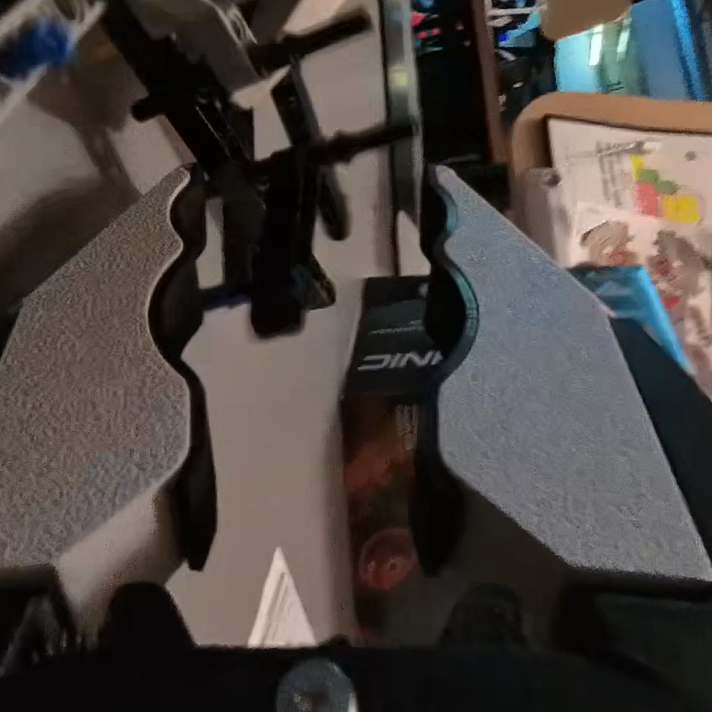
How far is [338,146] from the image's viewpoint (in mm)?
140

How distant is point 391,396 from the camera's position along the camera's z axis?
0.30 m

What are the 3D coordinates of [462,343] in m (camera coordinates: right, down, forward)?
(0.013, -0.003, 0.089)

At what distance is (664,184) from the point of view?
0.44m

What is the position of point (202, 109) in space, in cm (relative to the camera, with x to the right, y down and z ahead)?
(-3.1, -5.1, 12.9)

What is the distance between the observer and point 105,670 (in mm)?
56

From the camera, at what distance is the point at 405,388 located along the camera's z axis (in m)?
0.30

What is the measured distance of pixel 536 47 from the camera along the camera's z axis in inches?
82.08

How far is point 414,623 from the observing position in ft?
0.98

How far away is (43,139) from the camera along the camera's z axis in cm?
12.1

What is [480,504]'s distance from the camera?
0.240 feet
